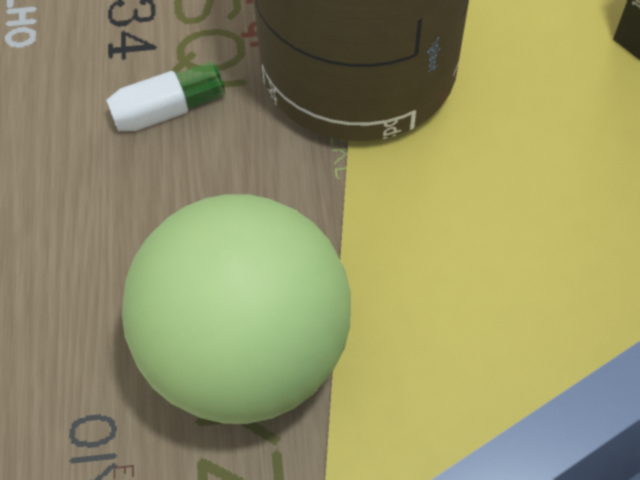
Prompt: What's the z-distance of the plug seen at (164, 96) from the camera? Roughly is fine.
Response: Approximately 355 mm.

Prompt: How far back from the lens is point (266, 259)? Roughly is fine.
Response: Approximately 265 mm.

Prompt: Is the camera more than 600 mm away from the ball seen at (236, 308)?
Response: Nope.

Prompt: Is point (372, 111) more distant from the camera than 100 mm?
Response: Yep.

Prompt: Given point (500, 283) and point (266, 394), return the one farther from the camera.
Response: Point (500, 283).

